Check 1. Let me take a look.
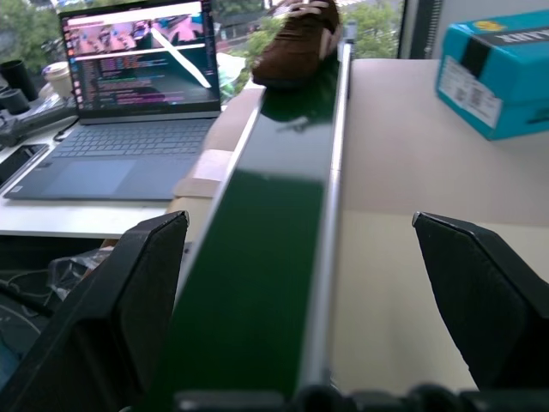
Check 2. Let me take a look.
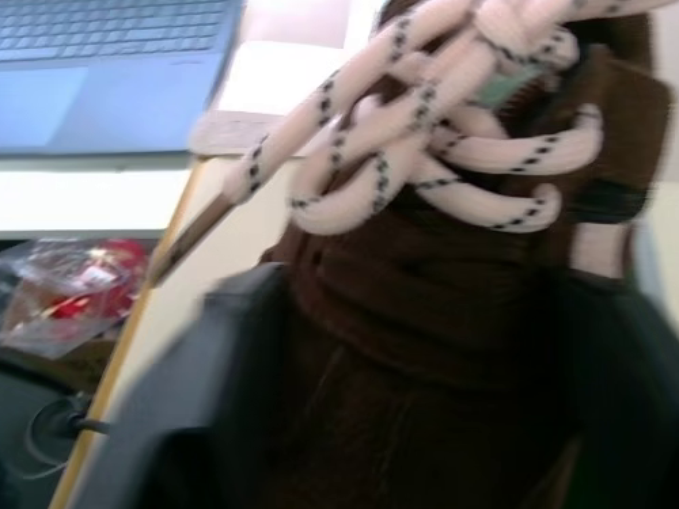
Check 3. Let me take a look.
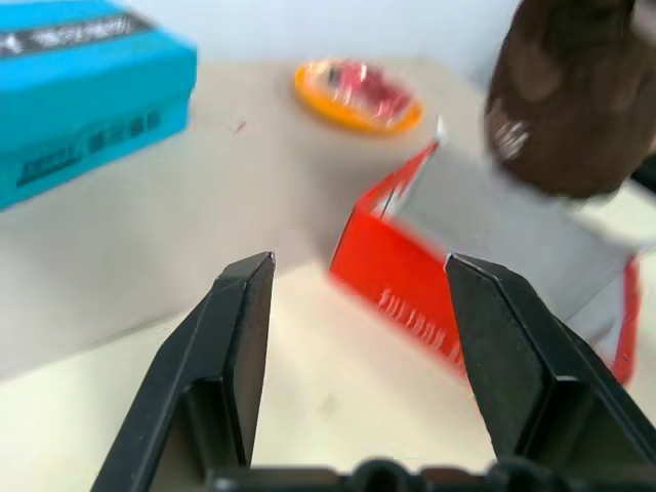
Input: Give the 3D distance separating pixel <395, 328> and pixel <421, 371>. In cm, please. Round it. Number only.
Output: 4
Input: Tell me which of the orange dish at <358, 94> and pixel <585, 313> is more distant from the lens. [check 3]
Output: orange dish at <358, 94>
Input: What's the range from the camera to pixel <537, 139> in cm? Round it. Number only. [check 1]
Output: 37
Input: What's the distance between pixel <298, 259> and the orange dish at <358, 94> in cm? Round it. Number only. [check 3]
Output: 28
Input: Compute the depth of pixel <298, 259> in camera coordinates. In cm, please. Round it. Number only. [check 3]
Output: 33
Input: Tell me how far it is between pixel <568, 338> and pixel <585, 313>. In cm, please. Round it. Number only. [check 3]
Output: 33
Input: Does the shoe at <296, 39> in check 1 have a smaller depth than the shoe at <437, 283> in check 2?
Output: No.
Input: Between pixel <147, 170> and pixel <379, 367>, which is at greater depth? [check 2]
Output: pixel <147, 170>
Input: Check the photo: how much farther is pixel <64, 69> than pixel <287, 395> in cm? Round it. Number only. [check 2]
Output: 34
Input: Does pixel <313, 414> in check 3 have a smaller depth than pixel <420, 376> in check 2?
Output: No.
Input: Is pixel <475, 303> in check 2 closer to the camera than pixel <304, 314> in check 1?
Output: Yes.
